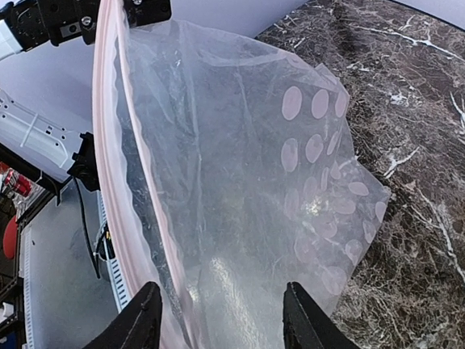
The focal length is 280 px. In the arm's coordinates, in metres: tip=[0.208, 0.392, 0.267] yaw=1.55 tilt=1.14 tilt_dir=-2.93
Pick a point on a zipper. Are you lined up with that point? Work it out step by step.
Zipper: pixel (109, 123)
Where the gripper would land if it went straight down: (321, 314)
Error right in the image ≈ -0.023 m
Error up in the image ≈ 0.056 m
Image right, in the arm's axes = (cos(yaw), sin(yaw)) = (cos(1.55), sin(1.55)) = (0.021, 1.000)
Image up, in the arm's axes = (-sin(yaw), cos(yaw)) = (-1.000, 0.021)
Move = error right × image right + error up × image up = -0.023 × (0.021, 1.000) + 0.056 × (-1.000, 0.021) = (-0.056, -0.022) m
Goal = tip + move = (0.208, 0.392) + (-0.056, -0.022) = (0.152, 0.370) m
Distance to move = √((-0.056)² + (-0.022)²) = 0.060 m
Lined up (within 0.02 m)? 0.060 ≥ 0.02, so no
